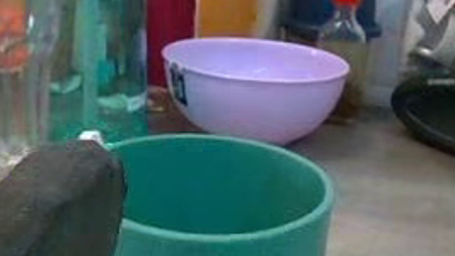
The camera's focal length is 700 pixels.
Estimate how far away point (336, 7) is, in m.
0.584
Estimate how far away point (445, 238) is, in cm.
41.0
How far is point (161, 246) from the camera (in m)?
0.178
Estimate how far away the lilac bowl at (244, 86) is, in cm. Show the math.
True span ≈ 12.1 cm
Edges: (167, 74), (335, 102)
Span in pixels = √((335 − 167)² + (102 − 74)²) = 170 px
Depth = focal length × true span ÷ span in pixels = 700 × 12.1 ÷ 170 = 49.8 cm
